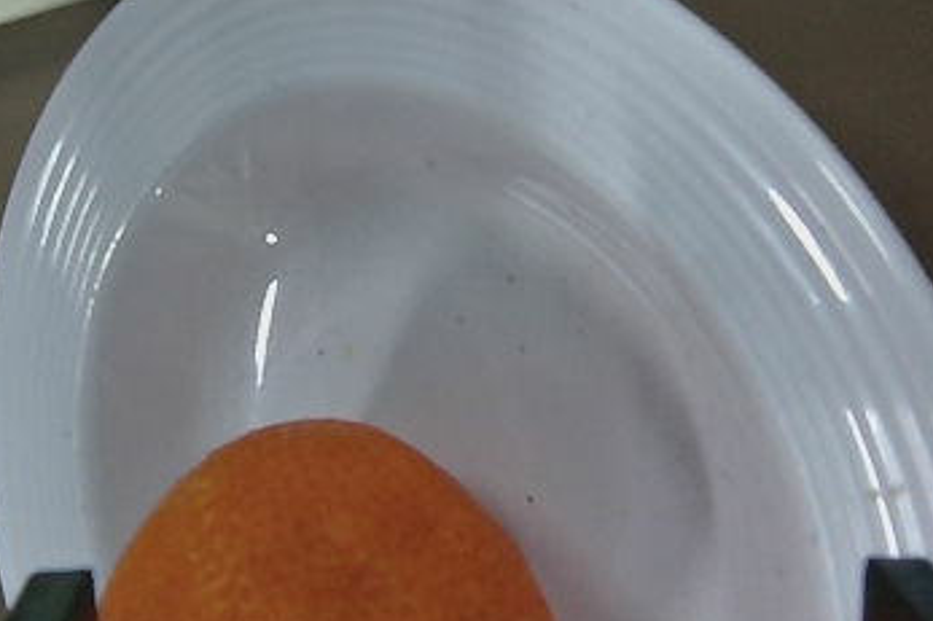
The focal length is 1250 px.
How far ahead of the fingertips, in the direction they point, is the orange at 332,598? Give it in centimeters.

2.3

lateral offset of the orange at 332,598 from the gripper fingers? Give it in centimeters. Positive means right.

-1.9

